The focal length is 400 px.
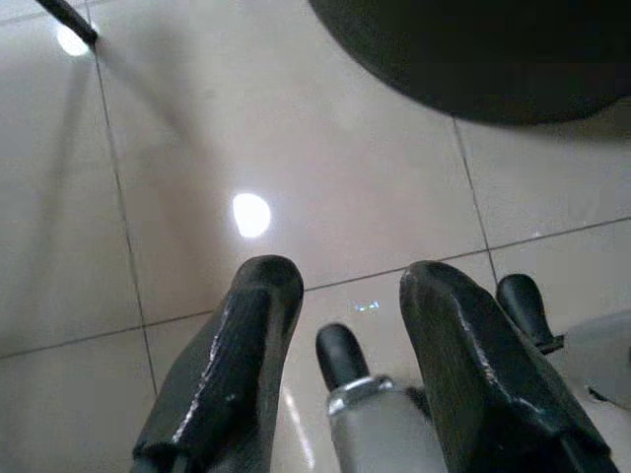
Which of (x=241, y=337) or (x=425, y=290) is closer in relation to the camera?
(x=241, y=337)

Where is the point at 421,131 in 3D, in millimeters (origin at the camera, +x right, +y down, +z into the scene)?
(164, -168, 643)

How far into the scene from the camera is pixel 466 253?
62.0 cm

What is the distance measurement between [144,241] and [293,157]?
0.895 ft

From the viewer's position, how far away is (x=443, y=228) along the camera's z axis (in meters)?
0.624

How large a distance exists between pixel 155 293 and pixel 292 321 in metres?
0.580

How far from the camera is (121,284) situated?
637 mm

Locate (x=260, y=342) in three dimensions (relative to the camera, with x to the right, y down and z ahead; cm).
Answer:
(-1.0, 1.8, 6.7)

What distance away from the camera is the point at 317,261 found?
24.43 inches

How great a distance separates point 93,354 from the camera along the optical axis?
62.5cm

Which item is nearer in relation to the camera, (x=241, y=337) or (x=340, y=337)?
(x=241, y=337)

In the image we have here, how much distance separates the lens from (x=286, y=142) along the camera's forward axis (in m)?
0.643

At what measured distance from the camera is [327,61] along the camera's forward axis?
65.4cm

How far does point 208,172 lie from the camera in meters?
0.645

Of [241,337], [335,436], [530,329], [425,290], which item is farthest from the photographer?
[530,329]

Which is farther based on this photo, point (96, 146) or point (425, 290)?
point (96, 146)

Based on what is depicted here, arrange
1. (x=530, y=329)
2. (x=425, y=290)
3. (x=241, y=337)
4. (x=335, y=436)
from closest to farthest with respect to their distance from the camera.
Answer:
(x=241, y=337)
(x=425, y=290)
(x=335, y=436)
(x=530, y=329)

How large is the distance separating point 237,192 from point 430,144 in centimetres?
31.6

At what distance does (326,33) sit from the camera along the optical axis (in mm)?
660

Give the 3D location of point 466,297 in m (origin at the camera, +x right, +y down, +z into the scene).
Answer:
(0.027, 0.011, 0.073)

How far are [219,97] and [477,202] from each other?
0.446m

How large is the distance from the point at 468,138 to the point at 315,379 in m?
0.446

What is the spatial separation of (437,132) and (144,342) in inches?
22.25
